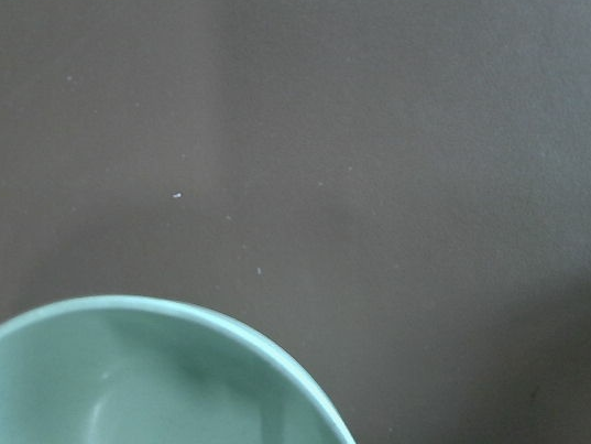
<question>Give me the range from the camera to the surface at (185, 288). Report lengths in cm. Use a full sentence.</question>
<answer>The surface at (185, 288) appears at a camera distance of 18.1 centimetres.</answer>
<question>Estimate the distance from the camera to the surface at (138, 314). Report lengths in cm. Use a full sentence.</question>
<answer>The camera is separated from the surface at (138, 314) by 17.3 centimetres.</answer>
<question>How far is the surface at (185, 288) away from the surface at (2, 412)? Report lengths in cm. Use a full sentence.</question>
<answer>Taking depth into account, the surface at (185, 288) and the surface at (2, 412) are 6.8 centimetres apart.</answer>
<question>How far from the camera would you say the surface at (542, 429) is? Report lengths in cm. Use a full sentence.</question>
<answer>From the viewpoint of this photo, the surface at (542, 429) is 17.0 centimetres away.</answer>
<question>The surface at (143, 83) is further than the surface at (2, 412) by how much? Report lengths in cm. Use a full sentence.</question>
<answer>In this image, the surface at (143, 83) is behind the surface at (2, 412) by roughly 2.4 centimetres.</answer>
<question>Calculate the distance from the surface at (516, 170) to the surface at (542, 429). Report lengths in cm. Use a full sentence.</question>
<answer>Taking depth into account, the surface at (516, 170) and the surface at (542, 429) are 8.6 centimetres apart.</answer>
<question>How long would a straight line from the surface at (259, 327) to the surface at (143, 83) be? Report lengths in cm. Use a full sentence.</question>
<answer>The Euclidean distance from the surface at (259, 327) to the surface at (143, 83) measures 9.7 centimetres.</answer>
